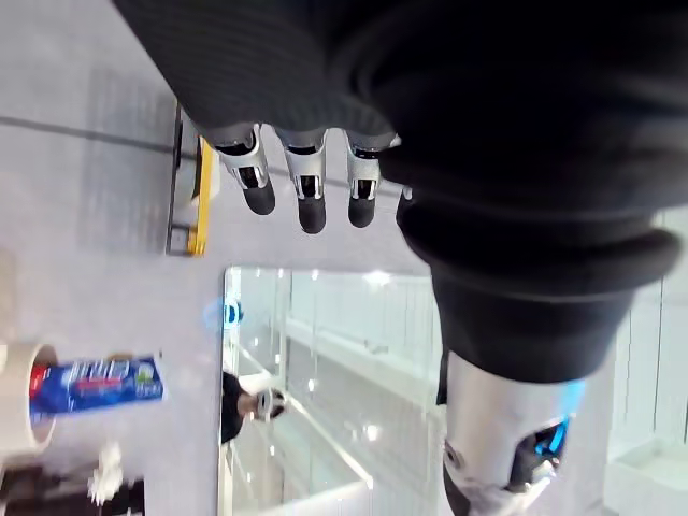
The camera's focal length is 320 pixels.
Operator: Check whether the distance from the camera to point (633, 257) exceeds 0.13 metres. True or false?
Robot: false
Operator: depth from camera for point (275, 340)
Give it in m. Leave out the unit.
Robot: 0.683
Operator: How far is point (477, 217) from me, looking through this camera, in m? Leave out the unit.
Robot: 0.065
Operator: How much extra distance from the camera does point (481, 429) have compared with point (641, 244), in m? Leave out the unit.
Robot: 0.067
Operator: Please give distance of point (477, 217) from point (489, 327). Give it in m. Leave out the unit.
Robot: 0.036
